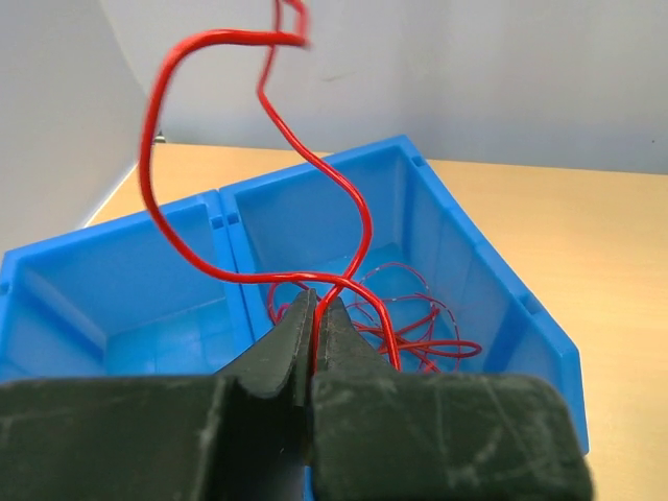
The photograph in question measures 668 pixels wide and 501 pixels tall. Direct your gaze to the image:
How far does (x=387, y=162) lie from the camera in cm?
32.2

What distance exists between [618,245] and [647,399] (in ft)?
0.481

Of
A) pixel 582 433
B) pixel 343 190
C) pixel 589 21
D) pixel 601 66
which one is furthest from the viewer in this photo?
pixel 601 66

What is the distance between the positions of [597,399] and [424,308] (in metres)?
0.138

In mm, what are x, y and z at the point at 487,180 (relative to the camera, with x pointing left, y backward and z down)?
(-166, -447, -84)

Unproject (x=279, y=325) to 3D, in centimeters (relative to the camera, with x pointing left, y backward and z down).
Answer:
(1.6, -11.0, 1.8)

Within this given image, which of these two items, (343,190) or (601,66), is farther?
(601,66)

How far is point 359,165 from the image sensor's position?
317 mm

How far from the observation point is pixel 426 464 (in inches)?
1.18

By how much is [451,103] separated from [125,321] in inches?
15.61

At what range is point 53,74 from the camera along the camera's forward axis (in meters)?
0.403

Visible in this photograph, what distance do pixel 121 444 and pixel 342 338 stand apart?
0.070m

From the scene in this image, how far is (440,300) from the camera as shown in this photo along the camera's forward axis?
0.329 meters

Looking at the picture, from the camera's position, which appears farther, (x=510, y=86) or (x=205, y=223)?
(x=510, y=86)

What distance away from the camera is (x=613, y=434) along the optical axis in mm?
274

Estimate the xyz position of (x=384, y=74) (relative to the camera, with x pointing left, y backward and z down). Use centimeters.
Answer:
(-5.2, -44.5, -19.9)

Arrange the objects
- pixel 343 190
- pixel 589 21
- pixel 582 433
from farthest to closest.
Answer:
pixel 589 21, pixel 343 190, pixel 582 433

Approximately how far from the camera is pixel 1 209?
14.56 inches

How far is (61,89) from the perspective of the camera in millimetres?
413

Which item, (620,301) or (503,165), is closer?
(620,301)

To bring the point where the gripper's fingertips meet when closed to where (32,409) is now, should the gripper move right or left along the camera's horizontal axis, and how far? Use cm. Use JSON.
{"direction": "left", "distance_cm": 1.9}

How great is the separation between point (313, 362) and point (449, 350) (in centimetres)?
24.8

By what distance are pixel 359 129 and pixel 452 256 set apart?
27.6cm

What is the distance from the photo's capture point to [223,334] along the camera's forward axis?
1.130 ft

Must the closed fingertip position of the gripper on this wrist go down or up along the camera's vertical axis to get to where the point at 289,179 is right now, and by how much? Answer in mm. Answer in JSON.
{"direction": "up", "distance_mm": 73}

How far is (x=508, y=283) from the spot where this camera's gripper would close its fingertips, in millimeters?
127

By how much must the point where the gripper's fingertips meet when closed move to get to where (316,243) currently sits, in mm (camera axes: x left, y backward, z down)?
(12, -211, -27)
